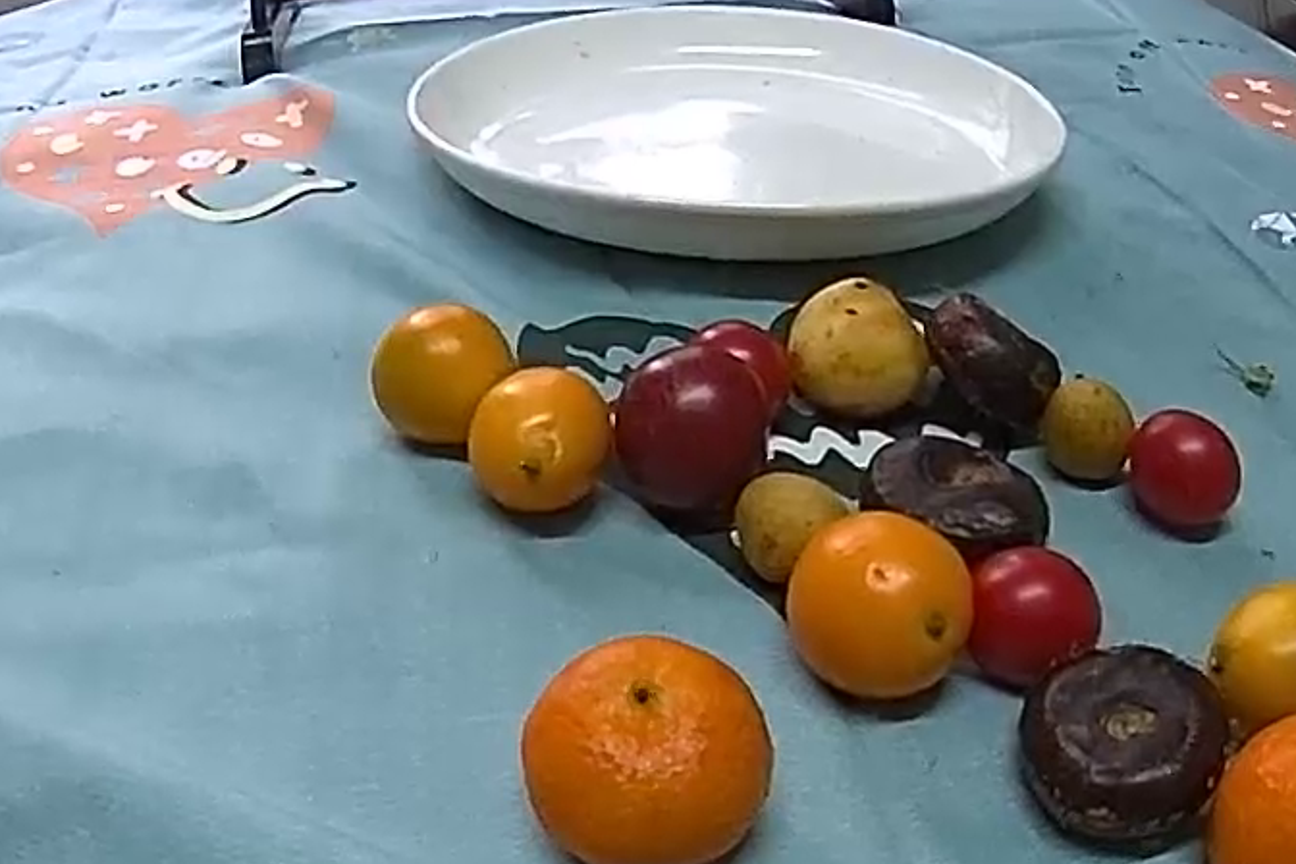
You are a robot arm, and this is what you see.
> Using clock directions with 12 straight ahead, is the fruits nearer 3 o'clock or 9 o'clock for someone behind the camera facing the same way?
3 o'clock.
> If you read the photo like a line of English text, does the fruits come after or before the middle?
After.
